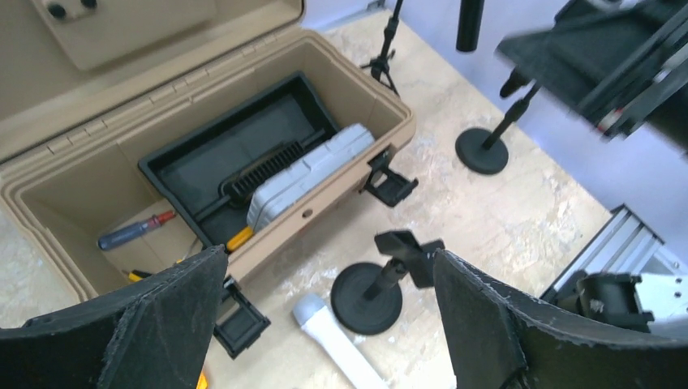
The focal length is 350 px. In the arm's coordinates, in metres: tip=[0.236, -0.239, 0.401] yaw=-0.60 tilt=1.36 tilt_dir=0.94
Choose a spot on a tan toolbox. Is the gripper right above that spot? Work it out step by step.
Tan toolbox: pixel (127, 69)
Where the gripper would land: (303, 351)
Offset right in the image: about -0.235 m
Offset up in the image: about 0.285 m
Image right, in the arm's axes = (cos(yaw), sin(yaw)) = (cos(-0.60), sin(-0.60)) = (0.825, -0.565)
Image up, in the arm's axes = (-sin(yaw), cos(yaw)) = (0.565, 0.825)
Move = offset right * image right + offset up * image up = -0.235 * (0.825, -0.565) + 0.285 * (0.565, 0.825) = (-0.033, 0.368) m
Goal = tip + move = (0.236, -0.239) + (-0.033, 0.368) = (0.203, 0.129) m
Distance to move = sqrt((-0.033)^2 + 0.368^2) = 0.369 m
Lined up (within 0.02 m)? 0.369 >= 0.02, so no
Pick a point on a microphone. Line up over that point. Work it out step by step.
Microphone: pixel (314, 316)
Where the gripper would land: (303, 351)
Offset right in the image: about 0.011 m
Offset up in the image: about 0.039 m
Image right, in the arm's axes = (cos(yaw), sin(yaw)) = (cos(-0.60), sin(-0.60)) = (0.825, -0.565)
Image up, in the arm's axes = (-sin(yaw), cos(yaw)) = (0.565, 0.825)
Move = offset right * image right + offset up * image up = 0.011 * (0.825, -0.565) + 0.039 * (0.565, 0.825) = (0.031, 0.026) m
Goal = tip + move = (0.236, -0.239) + (0.031, 0.026) = (0.267, -0.213) m
Distance to move = sqrt(0.031^2 + 0.026^2) = 0.040 m
Lined up before the move (within 0.02 m)? 0.040 >= 0.02, so no
